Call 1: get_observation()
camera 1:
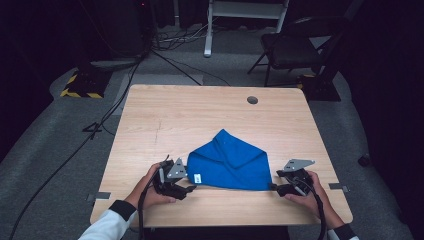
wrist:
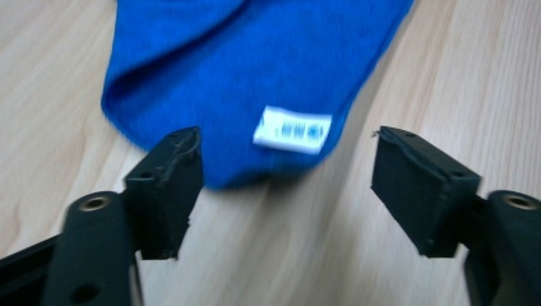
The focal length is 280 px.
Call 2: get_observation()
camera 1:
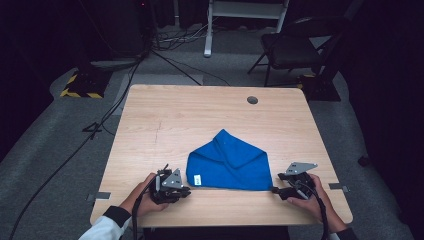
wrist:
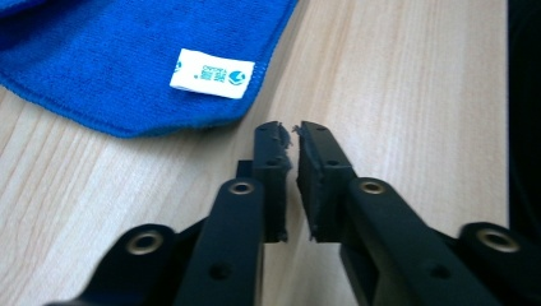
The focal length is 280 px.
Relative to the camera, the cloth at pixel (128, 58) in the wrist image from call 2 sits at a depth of 14 cm.
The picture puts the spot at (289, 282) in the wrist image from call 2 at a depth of 11 cm.
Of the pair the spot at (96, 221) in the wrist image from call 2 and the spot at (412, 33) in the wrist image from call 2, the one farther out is the spot at (412, 33) in the wrist image from call 2.
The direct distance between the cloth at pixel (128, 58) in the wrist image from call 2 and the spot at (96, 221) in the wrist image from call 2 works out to 8 cm.
